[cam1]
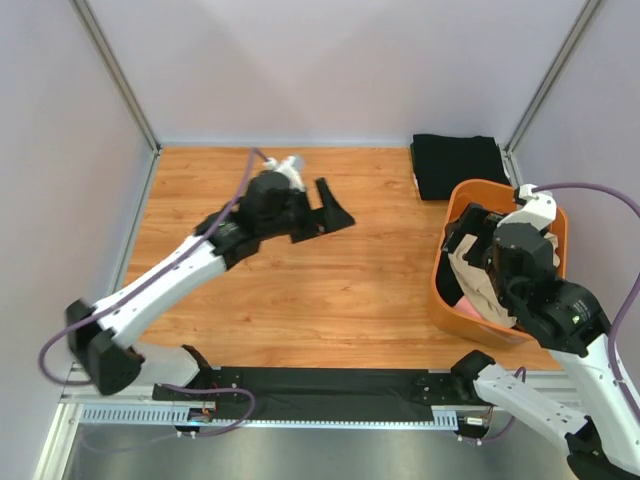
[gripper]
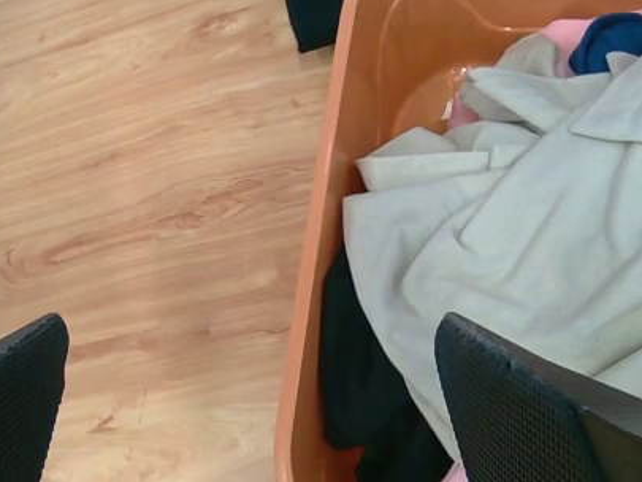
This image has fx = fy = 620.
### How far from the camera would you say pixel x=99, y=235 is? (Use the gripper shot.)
52.8 centimetres

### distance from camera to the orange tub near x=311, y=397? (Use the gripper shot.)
30.5 centimetres

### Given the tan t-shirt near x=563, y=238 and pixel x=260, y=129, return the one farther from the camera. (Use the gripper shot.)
Pixel x=260, y=129

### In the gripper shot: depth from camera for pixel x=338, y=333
32.1 centimetres

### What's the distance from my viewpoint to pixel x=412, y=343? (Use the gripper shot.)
31.2 centimetres

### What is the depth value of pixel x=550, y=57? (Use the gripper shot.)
37.3 centimetres

